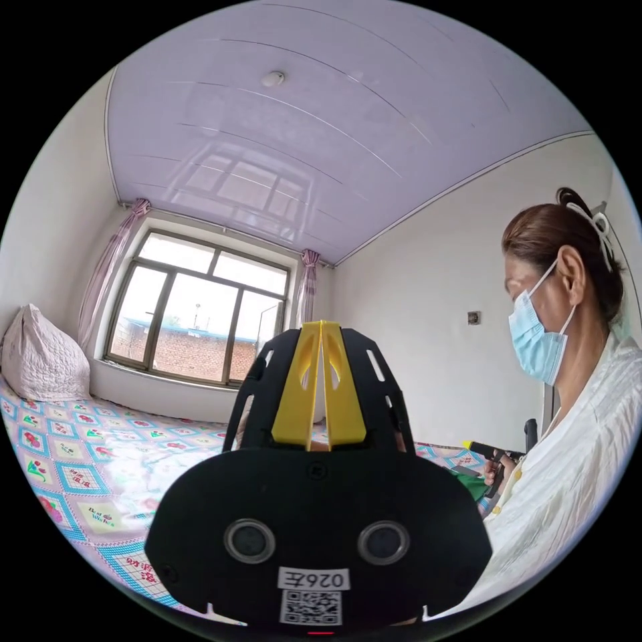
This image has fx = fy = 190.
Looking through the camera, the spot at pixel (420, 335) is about 1.77m away.
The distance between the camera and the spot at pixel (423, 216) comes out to 1.91m.
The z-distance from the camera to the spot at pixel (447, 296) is 1.60m.
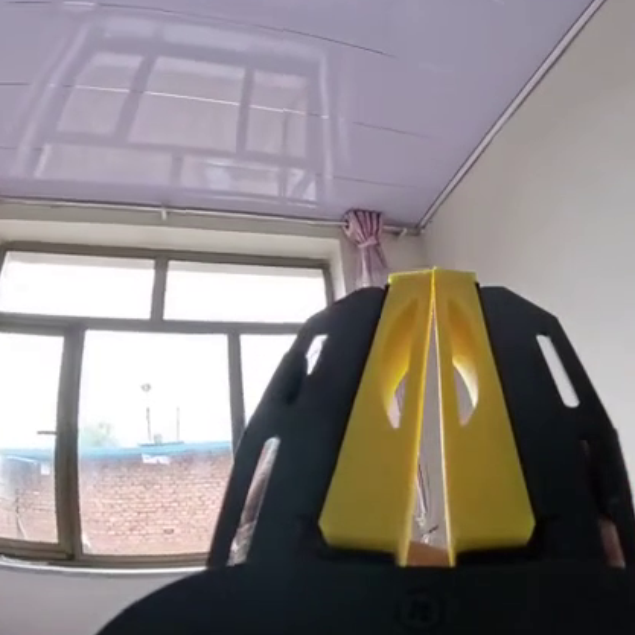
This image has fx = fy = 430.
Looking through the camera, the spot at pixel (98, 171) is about 2.46m away.
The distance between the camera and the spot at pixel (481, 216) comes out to 2.53m.
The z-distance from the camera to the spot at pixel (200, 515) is 2.30m.
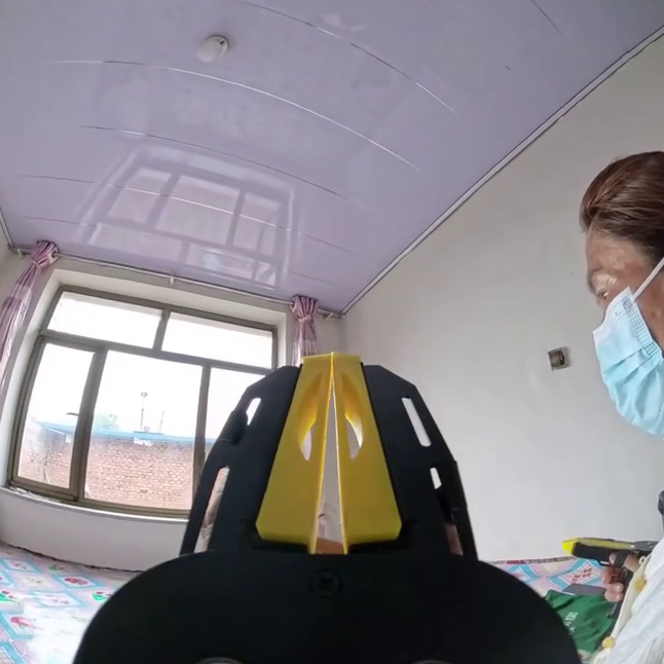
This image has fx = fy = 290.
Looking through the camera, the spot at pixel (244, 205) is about 2.09m away.
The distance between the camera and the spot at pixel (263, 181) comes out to 1.94m.
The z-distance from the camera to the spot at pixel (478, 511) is 1.48m.
